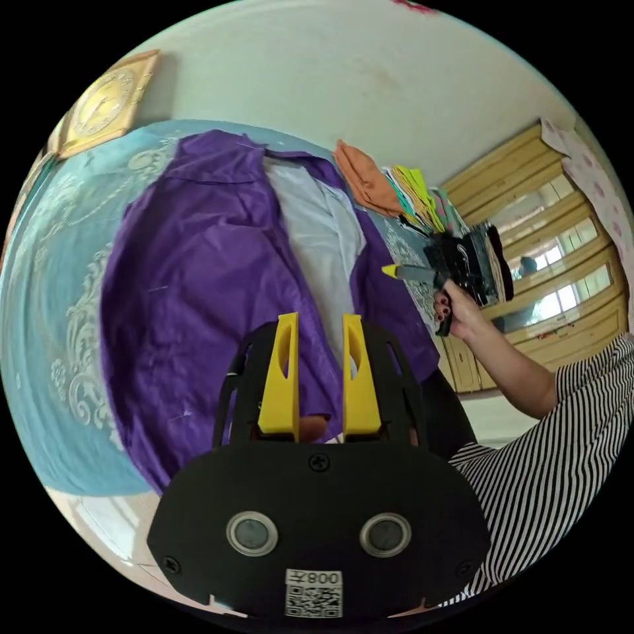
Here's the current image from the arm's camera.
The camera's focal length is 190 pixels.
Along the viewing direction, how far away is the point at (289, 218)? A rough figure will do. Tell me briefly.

The point at (289, 218) sits about 16 in away.

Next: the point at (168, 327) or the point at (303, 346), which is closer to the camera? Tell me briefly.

That's the point at (168, 327).

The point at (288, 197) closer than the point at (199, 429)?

Nope

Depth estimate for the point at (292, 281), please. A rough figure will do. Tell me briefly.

I'd estimate 13 in.

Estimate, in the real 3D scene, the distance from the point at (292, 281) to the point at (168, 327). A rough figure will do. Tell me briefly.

Around 9 in.

